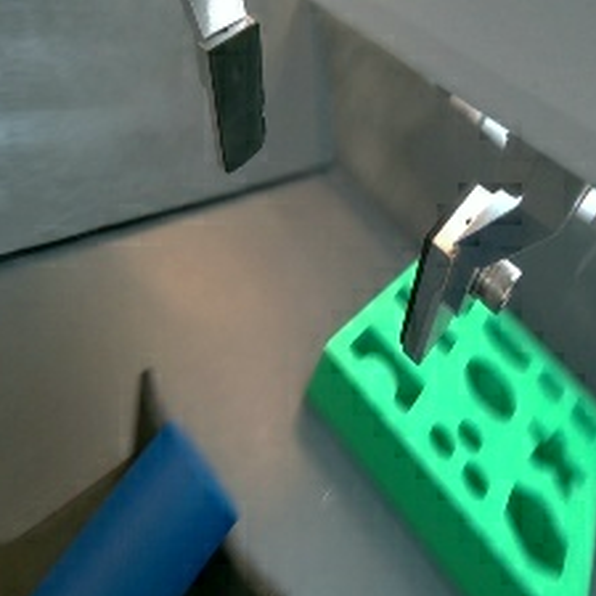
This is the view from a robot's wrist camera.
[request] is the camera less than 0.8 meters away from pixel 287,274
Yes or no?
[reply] yes
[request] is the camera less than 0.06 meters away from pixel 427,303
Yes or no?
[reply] no
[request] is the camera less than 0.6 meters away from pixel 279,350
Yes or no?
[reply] yes
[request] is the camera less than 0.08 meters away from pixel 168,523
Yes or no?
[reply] no
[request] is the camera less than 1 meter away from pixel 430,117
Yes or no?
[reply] yes
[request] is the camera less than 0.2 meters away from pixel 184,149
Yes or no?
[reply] no
